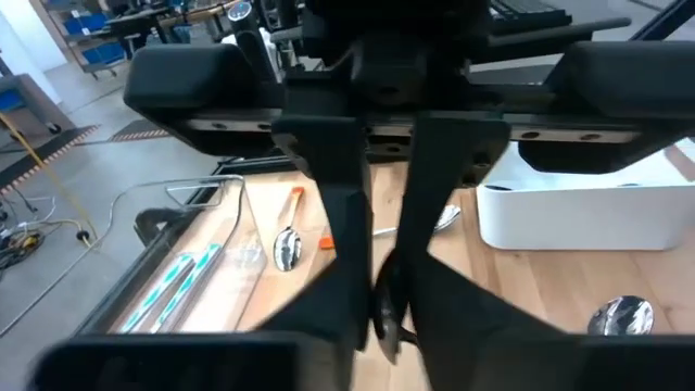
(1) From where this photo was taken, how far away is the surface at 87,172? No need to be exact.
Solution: Roughly 121 inches from the viewpoint.
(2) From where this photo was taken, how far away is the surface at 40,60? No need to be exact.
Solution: Roughly 169 inches from the viewpoint.
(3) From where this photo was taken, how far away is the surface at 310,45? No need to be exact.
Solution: Roughly 5 inches from the viewpoint.
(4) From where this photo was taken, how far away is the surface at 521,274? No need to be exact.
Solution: Roughly 13 inches from the viewpoint.
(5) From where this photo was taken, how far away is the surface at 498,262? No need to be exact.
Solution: Roughly 14 inches from the viewpoint.
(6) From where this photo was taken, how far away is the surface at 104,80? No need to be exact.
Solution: Roughly 196 inches from the viewpoint.
